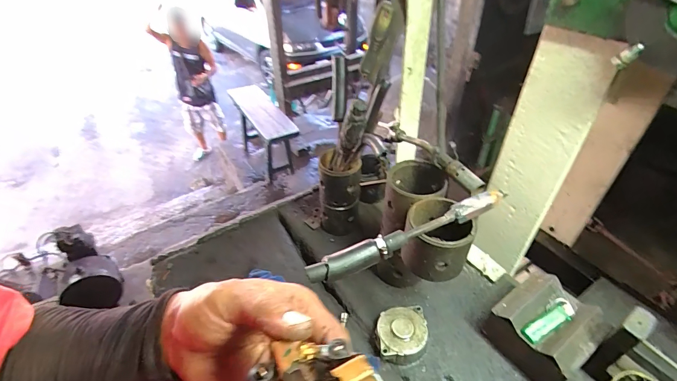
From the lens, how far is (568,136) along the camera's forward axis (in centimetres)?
59.9

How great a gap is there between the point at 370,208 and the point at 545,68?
0.436 m

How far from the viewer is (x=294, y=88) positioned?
8.711 feet

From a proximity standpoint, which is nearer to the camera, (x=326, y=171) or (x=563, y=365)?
(x=563, y=365)

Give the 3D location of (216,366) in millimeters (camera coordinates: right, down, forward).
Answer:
(-82, 119, 235)

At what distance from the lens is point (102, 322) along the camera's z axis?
0.285 metres

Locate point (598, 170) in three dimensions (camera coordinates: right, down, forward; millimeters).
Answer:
(638, -48, 853)

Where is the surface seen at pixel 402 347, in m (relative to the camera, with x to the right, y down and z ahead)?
(0.097, 0.239, 0.529)

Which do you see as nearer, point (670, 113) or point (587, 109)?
point (587, 109)

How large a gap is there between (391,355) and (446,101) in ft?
5.926

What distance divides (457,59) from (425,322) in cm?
164.4

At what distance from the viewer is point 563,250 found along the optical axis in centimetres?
102.7

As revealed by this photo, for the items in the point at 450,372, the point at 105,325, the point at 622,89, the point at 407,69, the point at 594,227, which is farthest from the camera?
the point at 594,227

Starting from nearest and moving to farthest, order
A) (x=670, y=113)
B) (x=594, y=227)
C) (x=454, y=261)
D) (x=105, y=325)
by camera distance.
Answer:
(x=105, y=325), (x=454, y=261), (x=594, y=227), (x=670, y=113)

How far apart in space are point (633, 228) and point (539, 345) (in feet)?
5.986

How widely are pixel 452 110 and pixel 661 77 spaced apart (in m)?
1.397

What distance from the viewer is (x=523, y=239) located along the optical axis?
29.95 inches

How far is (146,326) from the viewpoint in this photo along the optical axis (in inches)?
10.25

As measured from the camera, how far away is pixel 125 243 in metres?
2.312

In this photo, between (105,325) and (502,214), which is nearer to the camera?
(105,325)

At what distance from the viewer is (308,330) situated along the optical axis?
18.2 cm

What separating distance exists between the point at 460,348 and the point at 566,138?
40.0 cm

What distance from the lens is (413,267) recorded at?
477 mm
